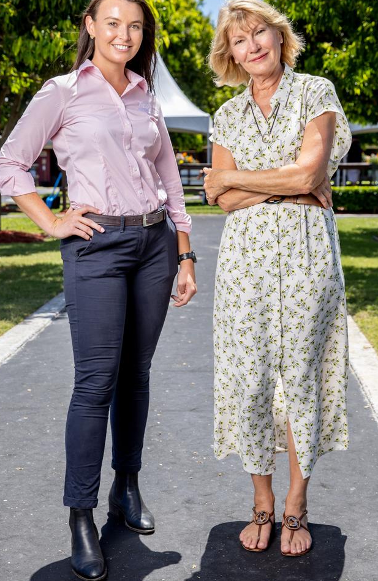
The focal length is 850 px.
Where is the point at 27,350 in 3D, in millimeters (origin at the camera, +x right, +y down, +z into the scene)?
(-1317, 489, 6895)

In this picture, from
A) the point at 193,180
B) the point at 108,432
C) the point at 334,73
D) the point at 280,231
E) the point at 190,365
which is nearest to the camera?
the point at 280,231

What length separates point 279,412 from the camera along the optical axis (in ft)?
11.3

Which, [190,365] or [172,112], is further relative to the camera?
[172,112]

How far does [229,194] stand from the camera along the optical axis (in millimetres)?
3332

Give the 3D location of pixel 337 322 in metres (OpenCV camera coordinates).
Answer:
(0.59, 0.13, 3.33)

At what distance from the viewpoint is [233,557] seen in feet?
10.8

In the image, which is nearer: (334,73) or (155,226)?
(155,226)

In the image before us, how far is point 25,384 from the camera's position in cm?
581

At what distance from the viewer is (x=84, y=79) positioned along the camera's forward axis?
317 cm

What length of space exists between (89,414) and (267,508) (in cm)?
85

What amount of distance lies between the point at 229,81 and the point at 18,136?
93 centimetres

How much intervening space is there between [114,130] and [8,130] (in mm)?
14306

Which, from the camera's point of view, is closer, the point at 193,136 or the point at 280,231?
the point at 280,231

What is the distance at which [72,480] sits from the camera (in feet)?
10.6

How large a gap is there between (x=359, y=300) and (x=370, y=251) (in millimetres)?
5496

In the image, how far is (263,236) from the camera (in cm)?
323

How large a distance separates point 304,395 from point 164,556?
2.71 ft

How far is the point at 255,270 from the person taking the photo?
3232mm

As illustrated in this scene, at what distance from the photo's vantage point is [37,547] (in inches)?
131

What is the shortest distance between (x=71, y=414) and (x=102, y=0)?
61.7 inches

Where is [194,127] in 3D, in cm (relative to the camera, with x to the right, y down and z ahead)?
(15, -441, 2287)

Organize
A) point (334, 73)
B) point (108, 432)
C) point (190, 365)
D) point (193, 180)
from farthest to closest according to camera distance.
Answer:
point (193, 180)
point (334, 73)
point (190, 365)
point (108, 432)
